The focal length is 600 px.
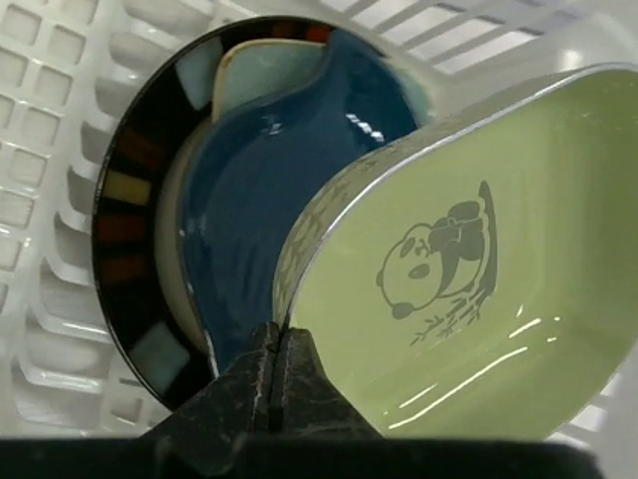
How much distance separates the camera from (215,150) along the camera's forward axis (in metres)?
0.236

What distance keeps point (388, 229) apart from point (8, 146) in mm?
206

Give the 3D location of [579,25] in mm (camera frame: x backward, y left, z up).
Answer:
(-320, -137, 112)

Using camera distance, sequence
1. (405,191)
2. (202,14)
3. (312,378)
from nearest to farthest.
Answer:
(312,378)
(405,191)
(202,14)

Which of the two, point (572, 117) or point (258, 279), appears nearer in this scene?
point (572, 117)

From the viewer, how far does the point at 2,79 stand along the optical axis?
0.937 feet

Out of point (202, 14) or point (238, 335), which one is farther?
point (202, 14)

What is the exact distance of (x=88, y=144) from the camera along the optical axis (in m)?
0.296

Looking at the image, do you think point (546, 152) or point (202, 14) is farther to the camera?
point (202, 14)

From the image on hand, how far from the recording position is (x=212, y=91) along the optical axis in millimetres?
283

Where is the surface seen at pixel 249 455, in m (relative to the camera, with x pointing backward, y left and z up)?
(-0.040, 0.005, -0.015)

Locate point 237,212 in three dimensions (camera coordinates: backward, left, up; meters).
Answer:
(-0.241, 0.033, 0.010)

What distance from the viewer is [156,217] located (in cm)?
27.6

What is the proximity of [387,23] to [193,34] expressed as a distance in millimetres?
123

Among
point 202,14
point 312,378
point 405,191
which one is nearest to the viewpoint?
point 312,378

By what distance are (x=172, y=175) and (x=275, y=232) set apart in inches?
2.48

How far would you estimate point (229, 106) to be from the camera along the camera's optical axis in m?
0.274

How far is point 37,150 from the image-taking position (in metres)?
0.293

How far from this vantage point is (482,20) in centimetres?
33.5

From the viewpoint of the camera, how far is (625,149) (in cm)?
19.6

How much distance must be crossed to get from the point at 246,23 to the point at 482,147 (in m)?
0.151

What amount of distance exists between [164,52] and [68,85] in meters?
0.060

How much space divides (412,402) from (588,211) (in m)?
0.092
